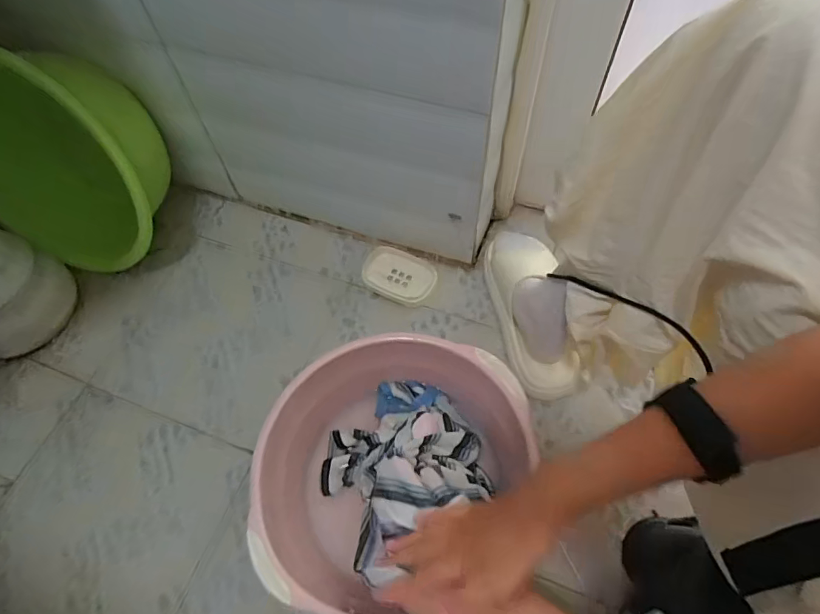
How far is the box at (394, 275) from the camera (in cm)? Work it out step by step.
Opposite edges: (364, 261), (433, 289)
Physical size ≈ 12.0 cm
Size in pixels = √((433 − 364)² + (289 − 261)²) = 74 px
Focal length ≈ 470 px
Distance = focal length × physical size / size in pixels = 470 × 12.0 / 74 = 76.2 cm
